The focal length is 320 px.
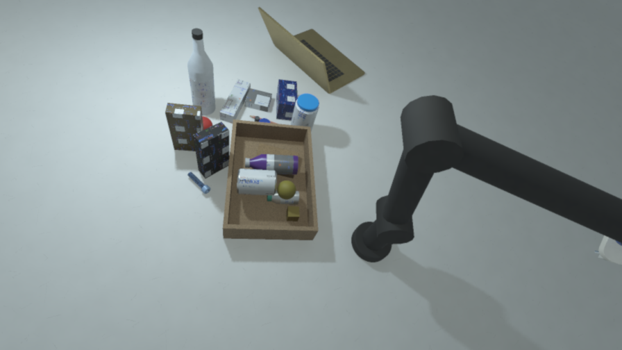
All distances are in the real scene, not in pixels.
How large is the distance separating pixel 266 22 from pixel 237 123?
1.552ft

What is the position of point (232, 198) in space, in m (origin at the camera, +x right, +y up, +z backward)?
(-0.240, -0.073, -0.962)

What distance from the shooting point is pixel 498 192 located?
121.3cm

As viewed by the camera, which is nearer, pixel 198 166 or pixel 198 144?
pixel 198 144

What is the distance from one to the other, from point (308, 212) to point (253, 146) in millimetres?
304

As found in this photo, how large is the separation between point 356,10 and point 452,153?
1.459 m

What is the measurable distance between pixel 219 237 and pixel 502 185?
27.75 inches

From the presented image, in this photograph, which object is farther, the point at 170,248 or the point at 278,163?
the point at 278,163

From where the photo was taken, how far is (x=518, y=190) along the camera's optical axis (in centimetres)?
54.6

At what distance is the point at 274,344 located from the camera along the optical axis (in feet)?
2.570

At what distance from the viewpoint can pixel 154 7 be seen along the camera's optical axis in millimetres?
1364

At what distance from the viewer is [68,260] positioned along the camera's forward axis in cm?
78.5

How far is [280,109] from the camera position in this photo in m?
1.131

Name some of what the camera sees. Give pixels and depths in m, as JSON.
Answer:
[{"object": "can", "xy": [256, 182], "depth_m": 0.895}, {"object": "cube", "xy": [292, 213], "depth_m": 0.942}, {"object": "laptop", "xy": [308, 61], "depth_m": 1.191}, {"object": "box", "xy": [286, 99], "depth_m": 1.124}]

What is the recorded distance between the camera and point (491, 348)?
35.08 inches

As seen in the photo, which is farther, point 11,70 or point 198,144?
point 11,70

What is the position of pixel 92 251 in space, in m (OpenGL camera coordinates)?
(-0.557, -0.196, -0.807)

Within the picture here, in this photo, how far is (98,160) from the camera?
94.1cm
